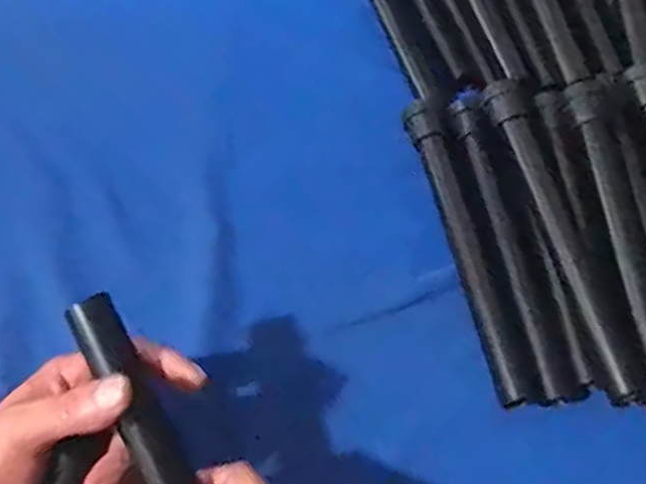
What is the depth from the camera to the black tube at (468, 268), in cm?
49.8
